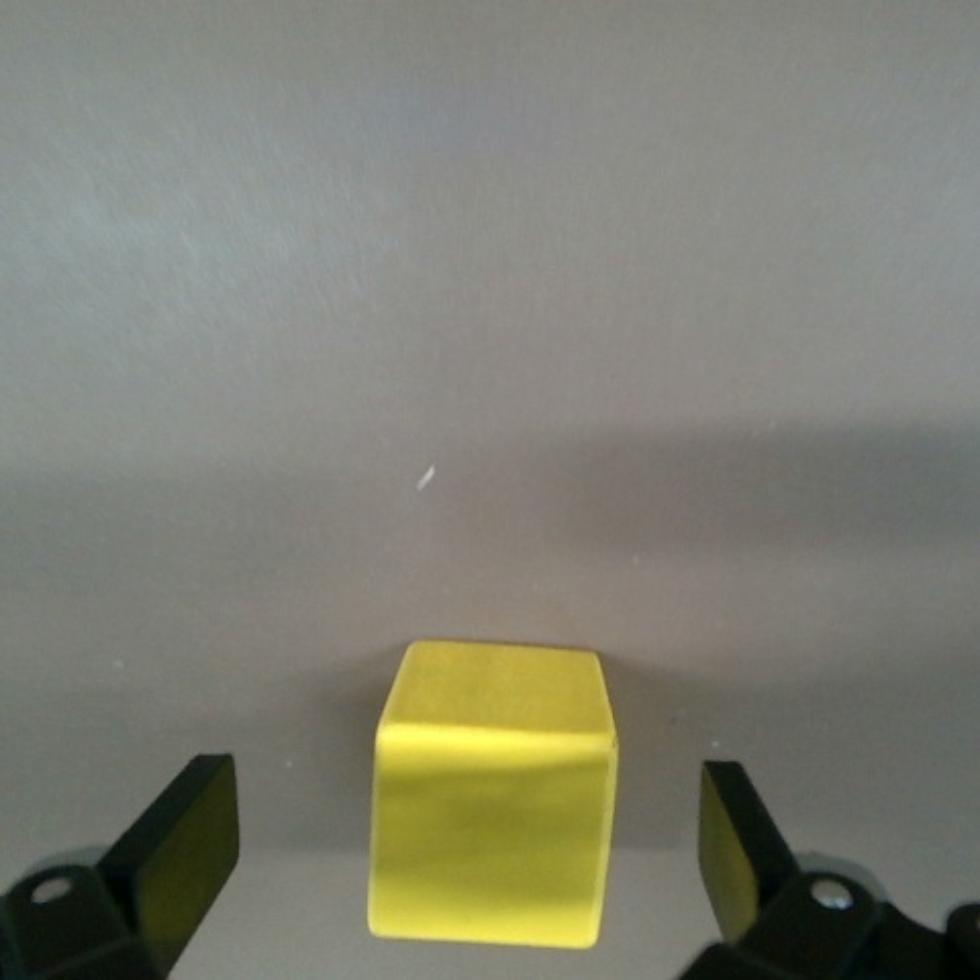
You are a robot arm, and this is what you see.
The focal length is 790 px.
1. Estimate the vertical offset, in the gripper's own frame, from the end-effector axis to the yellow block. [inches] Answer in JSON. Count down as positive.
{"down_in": -0.3}
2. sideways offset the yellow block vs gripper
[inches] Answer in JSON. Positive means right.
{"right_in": 0.2}
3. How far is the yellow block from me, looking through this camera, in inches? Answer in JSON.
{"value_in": 6.4}
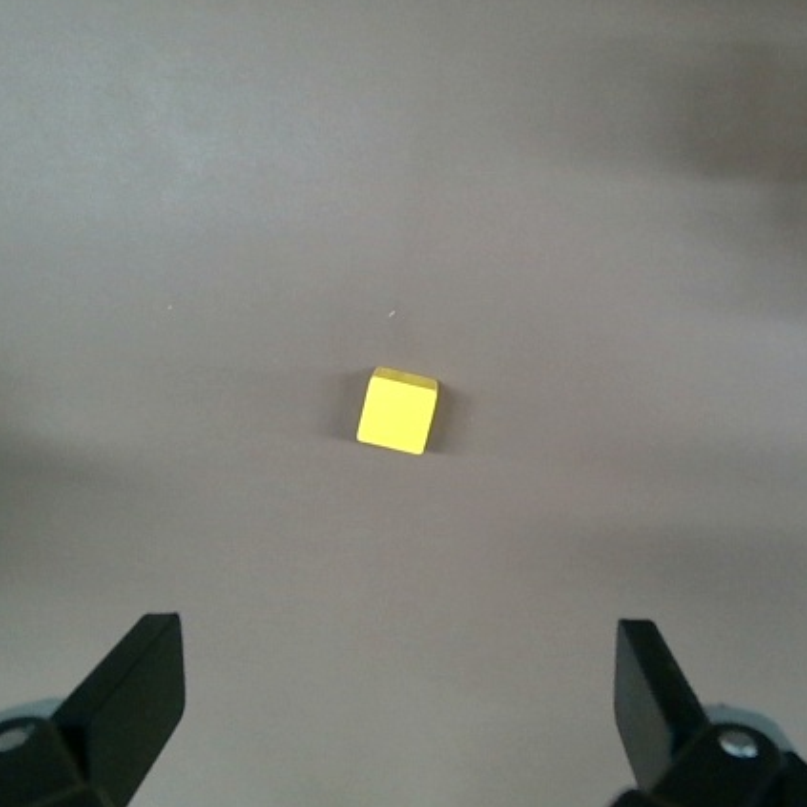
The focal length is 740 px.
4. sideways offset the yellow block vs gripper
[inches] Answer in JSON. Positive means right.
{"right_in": -1.1}
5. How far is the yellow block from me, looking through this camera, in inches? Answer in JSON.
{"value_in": 21.1}
